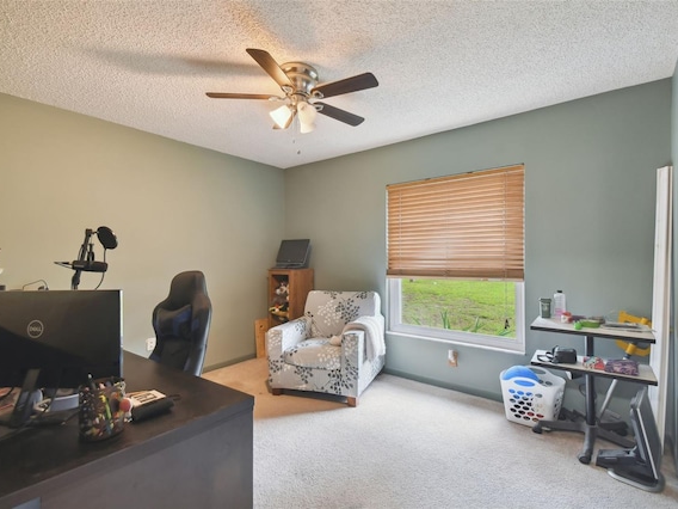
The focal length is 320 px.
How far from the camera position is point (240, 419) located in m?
1.09

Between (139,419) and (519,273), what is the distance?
107 inches

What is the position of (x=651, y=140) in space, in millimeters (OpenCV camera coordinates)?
(2167, -789, 2117)

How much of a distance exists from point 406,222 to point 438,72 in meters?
1.53

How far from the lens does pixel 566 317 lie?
218cm

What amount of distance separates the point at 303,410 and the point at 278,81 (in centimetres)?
239

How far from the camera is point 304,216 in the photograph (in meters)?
4.24

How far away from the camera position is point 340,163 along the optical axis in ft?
12.6

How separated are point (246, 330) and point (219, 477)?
119 inches

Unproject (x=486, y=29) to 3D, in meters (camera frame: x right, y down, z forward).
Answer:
(0.78, -1.19, 1.66)

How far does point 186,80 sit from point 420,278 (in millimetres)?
2538

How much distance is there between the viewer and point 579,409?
2355mm

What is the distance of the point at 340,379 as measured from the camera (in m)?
2.71

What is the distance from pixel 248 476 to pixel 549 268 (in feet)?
8.27

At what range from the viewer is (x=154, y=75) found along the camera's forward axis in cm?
219

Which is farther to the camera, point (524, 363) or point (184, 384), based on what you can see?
point (524, 363)

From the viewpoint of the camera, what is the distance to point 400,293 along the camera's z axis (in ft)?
11.3

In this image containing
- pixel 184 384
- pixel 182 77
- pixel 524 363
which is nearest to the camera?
pixel 184 384

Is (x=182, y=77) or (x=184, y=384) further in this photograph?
(x=182, y=77)

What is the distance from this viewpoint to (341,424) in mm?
2410

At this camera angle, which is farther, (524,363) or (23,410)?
(524,363)

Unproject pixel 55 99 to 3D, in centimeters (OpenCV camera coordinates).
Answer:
(-215, -118, 256)

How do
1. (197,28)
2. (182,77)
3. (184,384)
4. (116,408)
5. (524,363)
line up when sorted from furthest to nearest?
(524,363), (182,77), (197,28), (184,384), (116,408)
